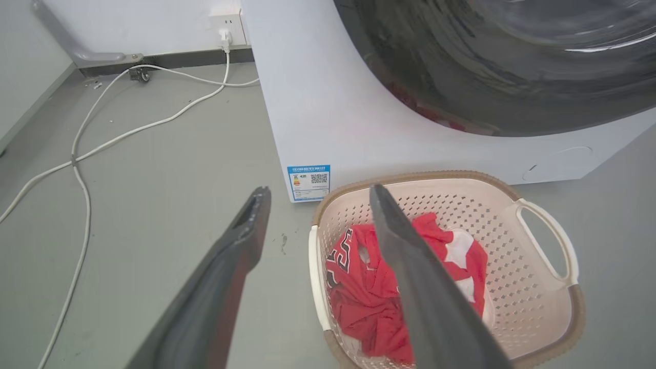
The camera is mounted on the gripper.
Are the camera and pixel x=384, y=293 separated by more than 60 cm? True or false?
false
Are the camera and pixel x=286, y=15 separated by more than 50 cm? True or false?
false
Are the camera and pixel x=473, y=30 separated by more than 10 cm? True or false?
true
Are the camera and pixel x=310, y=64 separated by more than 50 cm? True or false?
false
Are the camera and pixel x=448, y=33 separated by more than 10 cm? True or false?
true
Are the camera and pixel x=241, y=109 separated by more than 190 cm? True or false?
false
